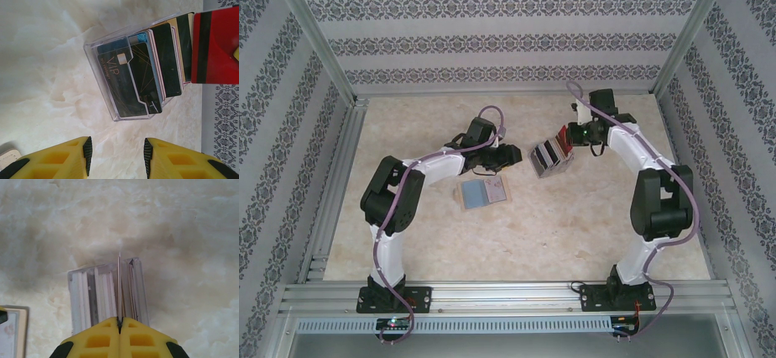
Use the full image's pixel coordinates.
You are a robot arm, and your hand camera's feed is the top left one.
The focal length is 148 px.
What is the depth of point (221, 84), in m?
0.522
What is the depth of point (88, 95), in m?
0.166
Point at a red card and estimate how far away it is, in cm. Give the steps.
Location: (214, 44)
Opposite edges: (214, 10), (214, 83)
Apparent span = 83 - 10 = 73 px
Physical span ≈ 8.4 cm
Depth = focal length × physical span / apparent span = 148 × 8.4 / 73 = 17.0 cm
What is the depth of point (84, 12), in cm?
15.5
